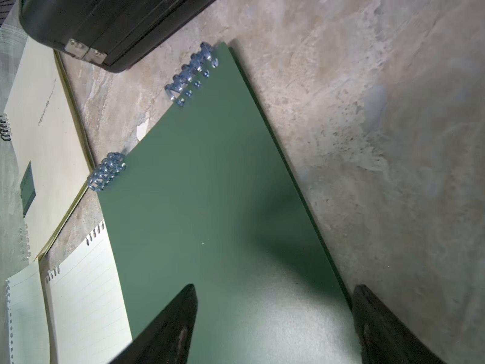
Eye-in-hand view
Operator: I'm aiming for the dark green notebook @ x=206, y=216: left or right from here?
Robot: left
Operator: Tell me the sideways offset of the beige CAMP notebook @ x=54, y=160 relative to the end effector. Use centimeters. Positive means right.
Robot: -27.8
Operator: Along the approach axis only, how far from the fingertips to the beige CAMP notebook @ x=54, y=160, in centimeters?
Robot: 17.9
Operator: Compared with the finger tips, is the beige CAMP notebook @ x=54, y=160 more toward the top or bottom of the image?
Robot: top
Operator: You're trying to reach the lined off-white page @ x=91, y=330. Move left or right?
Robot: left
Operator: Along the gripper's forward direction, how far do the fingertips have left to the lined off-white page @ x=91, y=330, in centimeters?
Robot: 6.1
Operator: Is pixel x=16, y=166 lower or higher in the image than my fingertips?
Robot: higher
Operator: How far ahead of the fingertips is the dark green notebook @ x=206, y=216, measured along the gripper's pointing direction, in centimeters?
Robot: 5.4
